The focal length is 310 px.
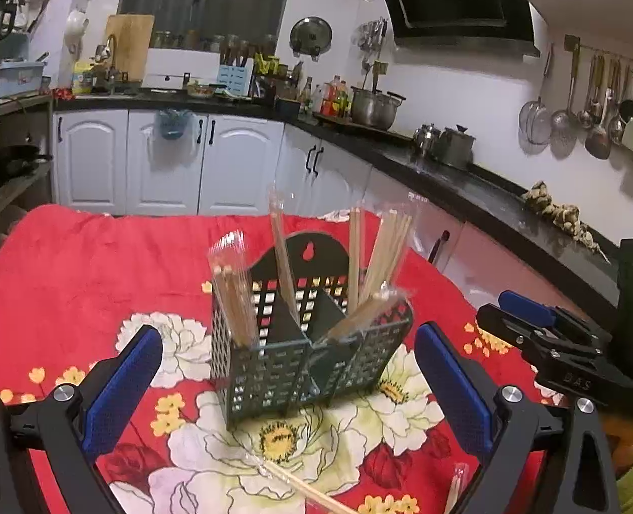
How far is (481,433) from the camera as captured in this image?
2.40 inches

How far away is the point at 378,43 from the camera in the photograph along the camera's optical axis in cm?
162.2

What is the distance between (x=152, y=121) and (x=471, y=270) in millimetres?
1477

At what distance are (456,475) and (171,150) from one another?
1633 millimetres

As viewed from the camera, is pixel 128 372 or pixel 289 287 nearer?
pixel 128 372

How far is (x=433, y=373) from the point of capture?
9.6 centimetres

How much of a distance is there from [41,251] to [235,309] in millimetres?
408

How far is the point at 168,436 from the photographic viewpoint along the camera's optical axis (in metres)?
0.216

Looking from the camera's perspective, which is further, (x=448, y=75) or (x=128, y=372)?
(x=448, y=75)

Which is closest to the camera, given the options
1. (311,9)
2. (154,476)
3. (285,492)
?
(154,476)

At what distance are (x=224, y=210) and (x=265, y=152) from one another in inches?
15.82

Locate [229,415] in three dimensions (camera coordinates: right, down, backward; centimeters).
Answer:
(-7.4, 14.2, -24.2)

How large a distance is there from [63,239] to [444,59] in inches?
64.74

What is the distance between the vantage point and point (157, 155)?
1.362 m

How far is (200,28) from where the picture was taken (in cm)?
156.8

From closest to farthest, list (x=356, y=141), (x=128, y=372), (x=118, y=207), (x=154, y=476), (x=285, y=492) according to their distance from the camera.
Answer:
1. (x=128, y=372)
2. (x=154, y=476)
3. (x=285, y=492)
4. (x=356, y=141)
5. (x=118, y=207)

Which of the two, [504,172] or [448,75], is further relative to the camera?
[448,75]

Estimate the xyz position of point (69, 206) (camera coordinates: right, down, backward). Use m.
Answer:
(-1.334, -0.268, -1.273)

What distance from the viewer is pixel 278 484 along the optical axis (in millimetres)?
209

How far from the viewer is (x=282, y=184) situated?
63.53 inches

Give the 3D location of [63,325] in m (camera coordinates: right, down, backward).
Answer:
(-0.289, 0.085, -0.263)

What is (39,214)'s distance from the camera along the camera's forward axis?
396mm

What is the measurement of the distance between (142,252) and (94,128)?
1243mm
